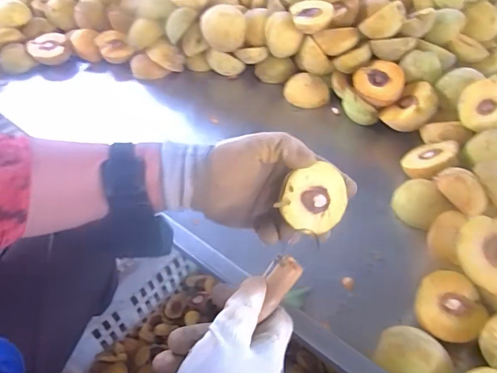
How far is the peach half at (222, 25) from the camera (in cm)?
69.6
